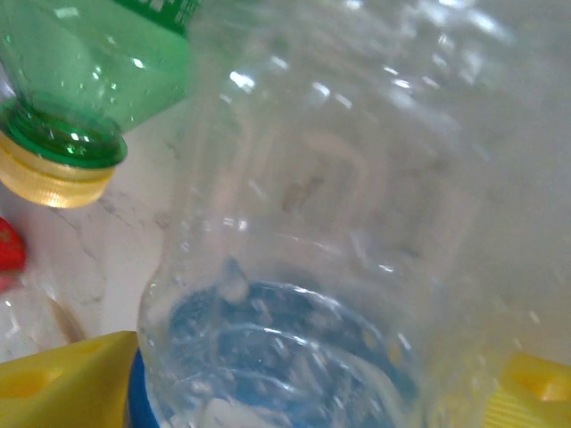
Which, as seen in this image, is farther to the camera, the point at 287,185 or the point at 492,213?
the point at 287,185

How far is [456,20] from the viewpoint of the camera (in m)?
0.078

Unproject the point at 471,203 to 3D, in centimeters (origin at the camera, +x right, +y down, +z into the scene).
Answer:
(4.4, -0.3, 8.3)

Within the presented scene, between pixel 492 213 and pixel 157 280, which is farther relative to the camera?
pixel 157 280

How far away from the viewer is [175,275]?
134 millimetres

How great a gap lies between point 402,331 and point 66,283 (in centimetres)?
15.6

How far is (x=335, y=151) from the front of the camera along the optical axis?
96mm

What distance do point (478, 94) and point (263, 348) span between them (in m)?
0.090

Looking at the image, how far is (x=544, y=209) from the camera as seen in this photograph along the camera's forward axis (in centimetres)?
7.7

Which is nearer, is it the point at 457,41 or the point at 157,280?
the point at 457,41

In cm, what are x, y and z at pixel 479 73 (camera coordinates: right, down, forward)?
(4.4, -3.2, 7.8)

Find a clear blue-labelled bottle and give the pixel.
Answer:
(293, 267)

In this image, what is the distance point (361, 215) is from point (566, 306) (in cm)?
5.0

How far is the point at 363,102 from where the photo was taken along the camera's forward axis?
0.091 m

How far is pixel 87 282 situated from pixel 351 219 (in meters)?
0.129

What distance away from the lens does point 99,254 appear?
0.153 metres

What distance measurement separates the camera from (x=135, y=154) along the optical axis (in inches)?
5.20

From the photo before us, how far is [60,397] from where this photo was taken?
6.2cm
